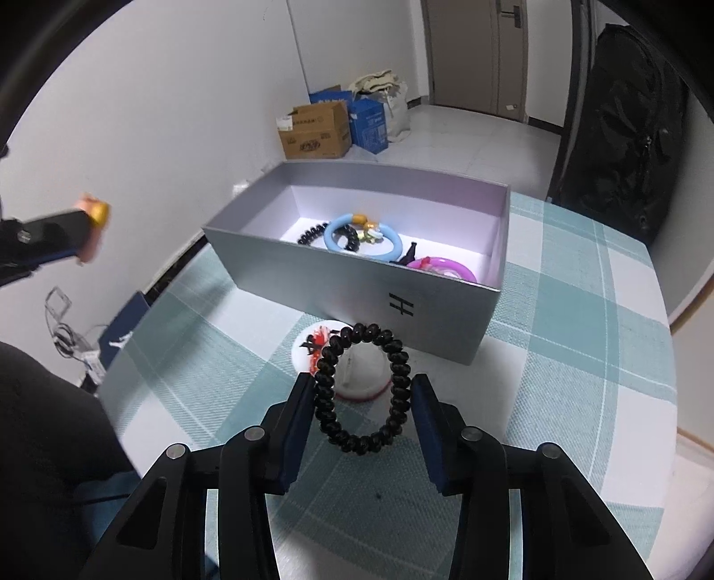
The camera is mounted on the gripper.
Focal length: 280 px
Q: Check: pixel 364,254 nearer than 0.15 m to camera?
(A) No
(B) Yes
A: A
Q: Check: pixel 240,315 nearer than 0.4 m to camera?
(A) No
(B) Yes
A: B
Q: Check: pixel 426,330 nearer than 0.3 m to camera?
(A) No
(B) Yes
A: B
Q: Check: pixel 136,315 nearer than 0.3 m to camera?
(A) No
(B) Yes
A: A
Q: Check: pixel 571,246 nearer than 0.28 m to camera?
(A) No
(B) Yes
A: B
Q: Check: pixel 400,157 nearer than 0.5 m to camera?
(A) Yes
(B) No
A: B
